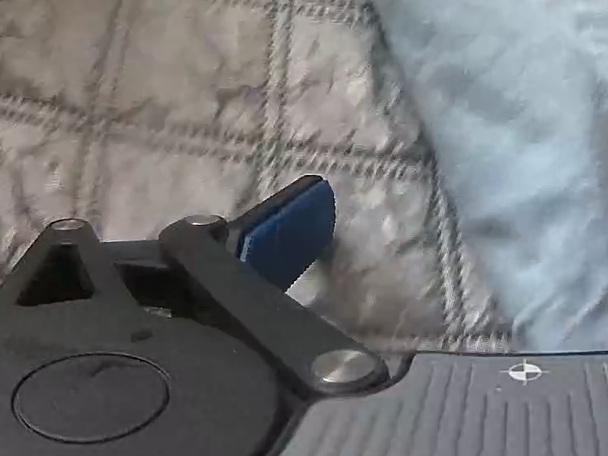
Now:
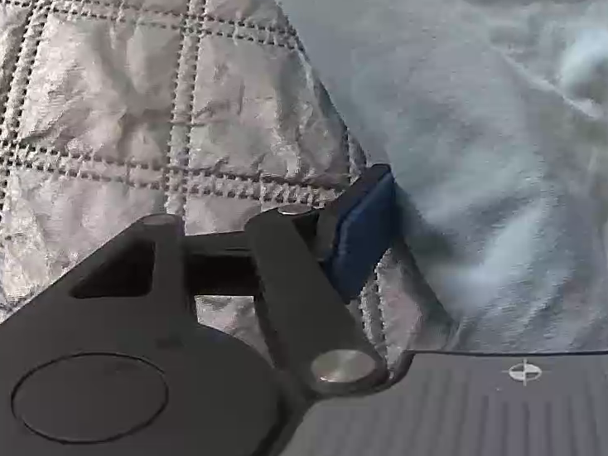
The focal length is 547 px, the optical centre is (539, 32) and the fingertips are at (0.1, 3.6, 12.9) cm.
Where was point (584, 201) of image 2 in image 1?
out of view
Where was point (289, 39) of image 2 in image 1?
[376, 19]
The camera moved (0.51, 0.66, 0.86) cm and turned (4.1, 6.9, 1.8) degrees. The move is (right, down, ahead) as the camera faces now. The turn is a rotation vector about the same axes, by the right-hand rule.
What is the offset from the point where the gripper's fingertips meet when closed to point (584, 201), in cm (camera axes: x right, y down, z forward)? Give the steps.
In image 1: out of view, so can't triangulate
Depth ≈ 14.1 cm
Right of the camera = (x − centre x) × depth / focal length = (584 − 539) × 14.1 / 547 = 1.2 cm
Down from the camera = (y − centre y) × depth / focal length = (201 − 32) × 14.1 / 547 = 4.4 cm
From the fingertips = (right, down, depth) − fingertips = (1.2, 4.4, 14.1) − (0.1, 3.6, 12.9) = (1.1, 0.8, 1.2) cm
Between the fingers? maybe
